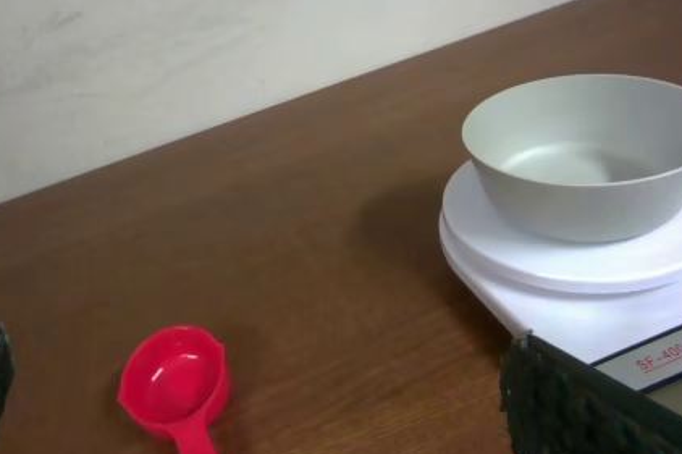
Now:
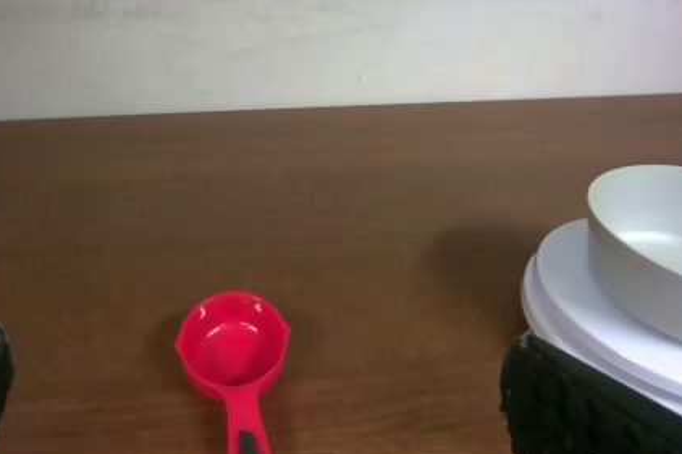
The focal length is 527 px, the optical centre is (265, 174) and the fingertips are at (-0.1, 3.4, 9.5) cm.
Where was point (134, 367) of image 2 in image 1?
[93, 431]
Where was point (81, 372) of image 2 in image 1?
out of view
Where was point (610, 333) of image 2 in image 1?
[522, 257]
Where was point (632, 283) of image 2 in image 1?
[527, 205]
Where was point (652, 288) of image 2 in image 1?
[544, 204]
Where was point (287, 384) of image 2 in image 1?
[239, 399]
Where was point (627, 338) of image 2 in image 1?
[539, 256]
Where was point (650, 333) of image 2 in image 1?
[557, 244]
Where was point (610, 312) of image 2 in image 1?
[517, 237]
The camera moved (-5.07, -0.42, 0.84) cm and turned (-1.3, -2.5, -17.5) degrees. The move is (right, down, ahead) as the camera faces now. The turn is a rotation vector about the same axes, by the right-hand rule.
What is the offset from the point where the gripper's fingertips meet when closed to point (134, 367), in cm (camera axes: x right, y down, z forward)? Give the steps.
Same point in image 1: (93, 431)
Lens distortion: small
Corrected for the turn = (93, 431) rotated by (1.3, 2.5, 17.5) degrees = (54, 354)
Shift in x = 54 - 134 = -80 px
Pixels from centre = 54 - 265 = -211 px
Depth = (focal length * move right - pixels from centre * move ahead) / shift = (527 * (-5.07) - (-211) * 0.84) / (-80) = (-2671.89 - (-177.24)) / (-80) = -2494.65 / (-80) = 31.2 cm
Right of the camera = (x - centre x) * depth / focal length = (134 - 265) * 31.2 / 527 = -7.8 cm
Down from the camera = (y - centre y) * depth / focal length = (367 - 174) * 31.2 / 527 = 11.4 cm
From the fingertips = (right, down, depth) - fingertips = (-7.8, 11.4, 31.2) - (-0.1, 3.4, 9.5) = (-7.7, 8.0, 21.7) cm
If I closed now, would that point be between the fingertips? no
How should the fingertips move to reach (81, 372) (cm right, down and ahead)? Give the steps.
Same point in image 1: out of view, so can't triangulate
Estimated depth ≈ 30.2 cm
Right of the camera ≈ -10.7 cm
Down from the camera ≈ 11.5 cm
From the fingertips = (right, down, depth) - fingertips = (-10.7, 11.5, 30.2) - (-0.1, 3.4, 9.5) = (-10.6, 8.1, 20.7) cm
If I closed now, would that point be between the fingertips? no
